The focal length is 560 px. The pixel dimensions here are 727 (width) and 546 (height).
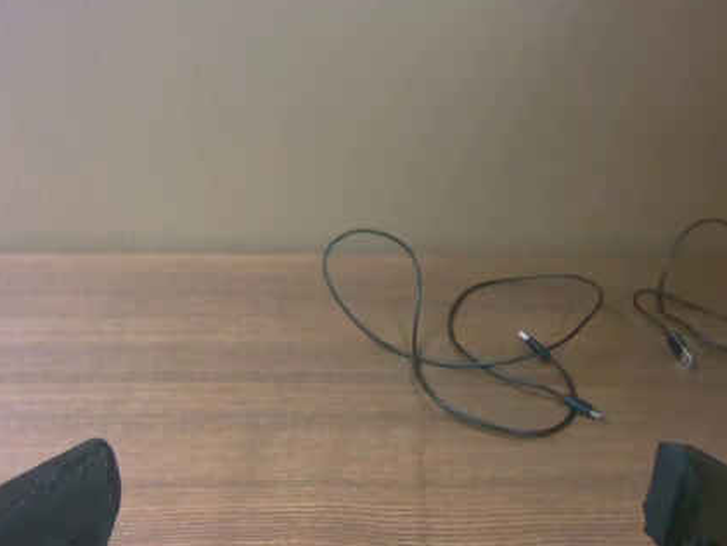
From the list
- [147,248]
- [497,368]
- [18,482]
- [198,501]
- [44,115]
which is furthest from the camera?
[147,248]

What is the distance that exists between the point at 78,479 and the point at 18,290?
541mm

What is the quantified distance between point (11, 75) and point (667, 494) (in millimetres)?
652

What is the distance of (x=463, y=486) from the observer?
33.6 centimetres

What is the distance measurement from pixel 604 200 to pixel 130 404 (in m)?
0.53

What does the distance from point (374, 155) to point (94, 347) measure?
327mm

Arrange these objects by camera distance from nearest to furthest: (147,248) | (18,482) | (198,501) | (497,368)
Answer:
(18,482), (198,501), (497,368), (147,248)

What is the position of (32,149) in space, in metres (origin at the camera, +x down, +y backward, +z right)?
(-0.127, -0.590, -0.340)

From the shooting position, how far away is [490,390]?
1.367ft

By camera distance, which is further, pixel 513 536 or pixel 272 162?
pixel 272 162

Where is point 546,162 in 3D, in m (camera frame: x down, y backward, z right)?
(-0.123, -0.611, 0.203)

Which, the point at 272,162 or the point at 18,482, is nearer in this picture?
the point at 18,482

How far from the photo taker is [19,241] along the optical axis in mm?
633

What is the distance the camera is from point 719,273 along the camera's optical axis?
23.95 inches

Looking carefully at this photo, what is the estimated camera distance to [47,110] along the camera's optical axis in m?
0.57

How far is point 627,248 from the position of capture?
2.165ft

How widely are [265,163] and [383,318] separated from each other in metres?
0.22

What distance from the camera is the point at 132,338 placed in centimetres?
47.4

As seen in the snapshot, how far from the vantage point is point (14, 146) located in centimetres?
58.8

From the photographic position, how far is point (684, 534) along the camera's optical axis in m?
0.08

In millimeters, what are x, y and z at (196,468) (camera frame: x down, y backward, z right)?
(118, -347, -100)

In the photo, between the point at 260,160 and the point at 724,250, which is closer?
the point at 260,160

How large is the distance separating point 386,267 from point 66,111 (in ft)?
1.18
